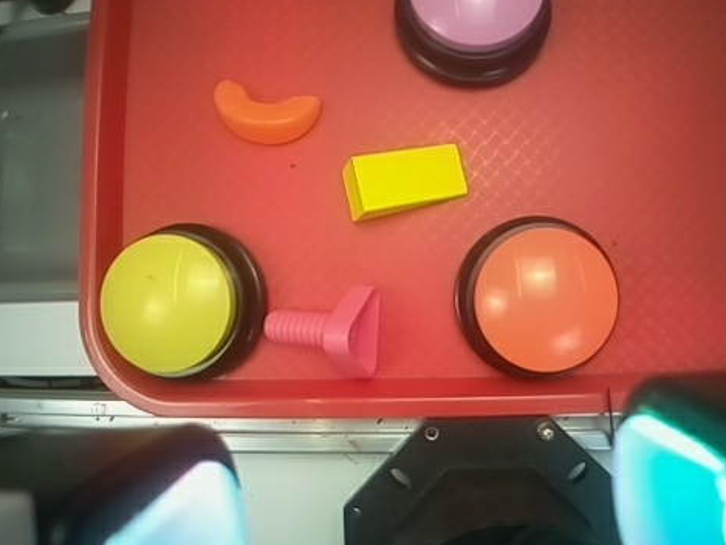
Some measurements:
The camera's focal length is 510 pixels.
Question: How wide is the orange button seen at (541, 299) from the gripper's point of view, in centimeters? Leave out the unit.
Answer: 8.2

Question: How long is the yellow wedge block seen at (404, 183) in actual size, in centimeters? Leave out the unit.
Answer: 6.5

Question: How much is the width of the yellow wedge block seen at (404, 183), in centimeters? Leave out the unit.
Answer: 3.1

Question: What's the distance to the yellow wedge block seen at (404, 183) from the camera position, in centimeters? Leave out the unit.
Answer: 27.1

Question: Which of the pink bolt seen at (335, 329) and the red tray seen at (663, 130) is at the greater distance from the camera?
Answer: red tray

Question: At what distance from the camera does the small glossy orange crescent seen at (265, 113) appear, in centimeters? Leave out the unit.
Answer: 27.4

